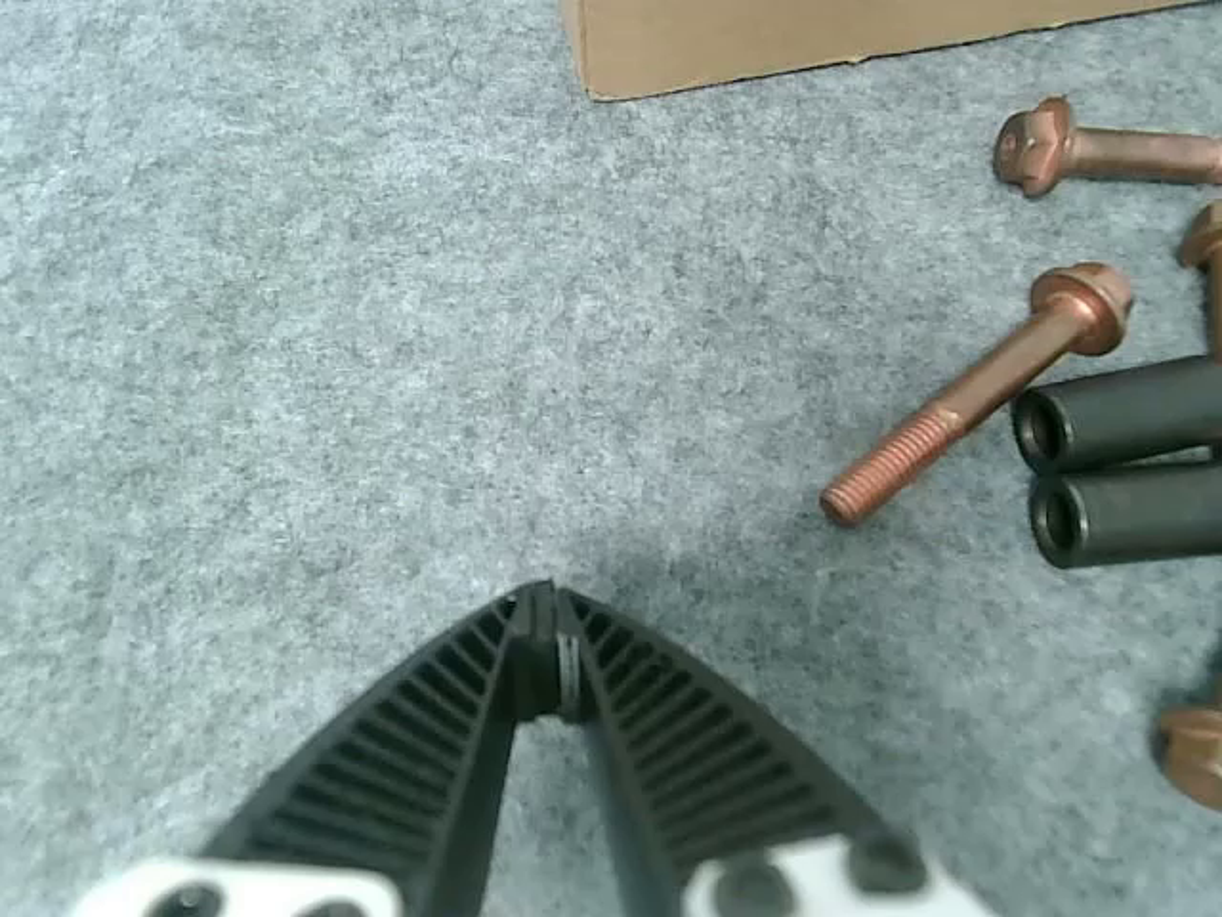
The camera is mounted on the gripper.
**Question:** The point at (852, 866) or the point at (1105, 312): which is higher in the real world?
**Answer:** The point at (852, 866) is higher.

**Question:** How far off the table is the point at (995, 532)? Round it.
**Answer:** It's 0 in up.

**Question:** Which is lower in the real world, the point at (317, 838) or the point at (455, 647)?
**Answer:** The point at (455, 647) is lower.

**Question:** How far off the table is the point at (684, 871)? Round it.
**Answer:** Its height is 3 in.

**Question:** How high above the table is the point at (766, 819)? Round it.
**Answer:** It's 3 in up.

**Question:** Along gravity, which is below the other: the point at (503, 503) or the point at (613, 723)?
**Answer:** The point at (503, 503) is lower.

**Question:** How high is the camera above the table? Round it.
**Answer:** The camera is at 6 in.

